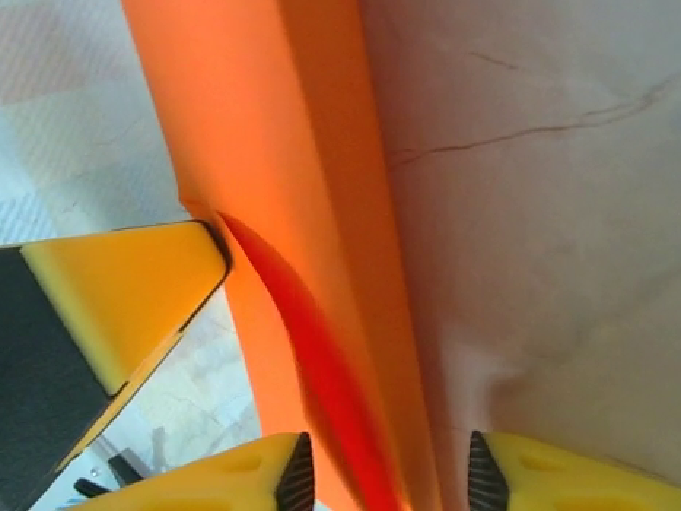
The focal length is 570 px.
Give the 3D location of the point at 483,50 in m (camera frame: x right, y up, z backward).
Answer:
(0.017, 0.024, -0.067)

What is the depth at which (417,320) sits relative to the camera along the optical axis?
100mm

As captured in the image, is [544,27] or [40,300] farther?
[40,300]

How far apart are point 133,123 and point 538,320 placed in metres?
0.12

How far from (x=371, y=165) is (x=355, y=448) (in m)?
0.06

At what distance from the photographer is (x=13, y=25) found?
0.643ft

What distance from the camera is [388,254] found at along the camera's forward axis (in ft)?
0.31

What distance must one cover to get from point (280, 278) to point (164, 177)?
6.2cm

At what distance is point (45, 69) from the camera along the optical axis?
0.628 ft

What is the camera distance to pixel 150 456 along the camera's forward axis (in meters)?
0.37

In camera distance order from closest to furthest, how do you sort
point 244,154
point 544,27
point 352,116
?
1. point 544,27
2. point 352,116
3. point 244,154

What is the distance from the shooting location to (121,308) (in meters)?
0.12

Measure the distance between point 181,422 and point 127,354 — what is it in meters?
0.16

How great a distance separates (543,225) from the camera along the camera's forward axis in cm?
7.1

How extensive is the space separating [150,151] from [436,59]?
10.5cm

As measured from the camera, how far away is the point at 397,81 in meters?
0.08

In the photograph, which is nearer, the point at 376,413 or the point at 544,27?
the point at 544,27

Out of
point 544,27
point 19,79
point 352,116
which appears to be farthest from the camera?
point 19,79

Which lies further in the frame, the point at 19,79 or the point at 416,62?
the point at 19,79

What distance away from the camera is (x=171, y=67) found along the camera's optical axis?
0.12 metres

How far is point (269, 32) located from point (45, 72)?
0.14m

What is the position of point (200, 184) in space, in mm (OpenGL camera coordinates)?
(-32, 16, -134)

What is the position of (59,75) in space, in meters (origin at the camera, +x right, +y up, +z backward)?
(-0.088, 0.056, -0.184)
